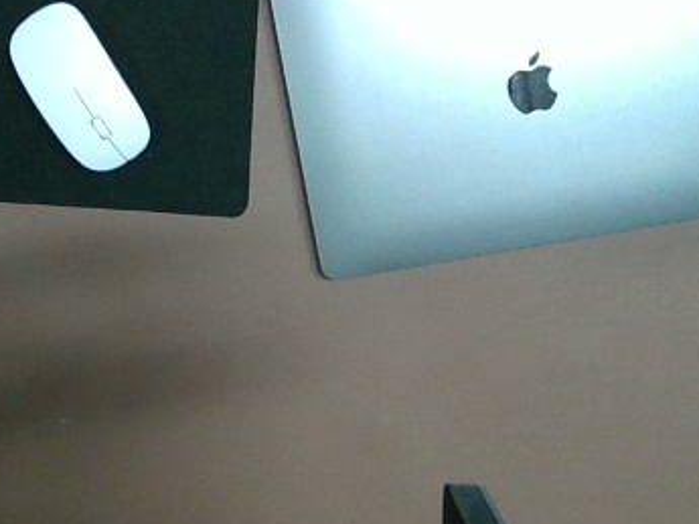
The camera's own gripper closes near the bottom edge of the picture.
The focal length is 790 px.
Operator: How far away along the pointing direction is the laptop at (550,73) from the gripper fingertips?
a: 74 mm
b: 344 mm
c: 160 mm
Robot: b: 344 mm
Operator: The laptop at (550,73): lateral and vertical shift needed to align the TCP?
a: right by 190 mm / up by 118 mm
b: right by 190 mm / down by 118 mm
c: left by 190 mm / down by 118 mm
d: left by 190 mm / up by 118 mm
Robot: a: right by 190 mm / up by 118 mm
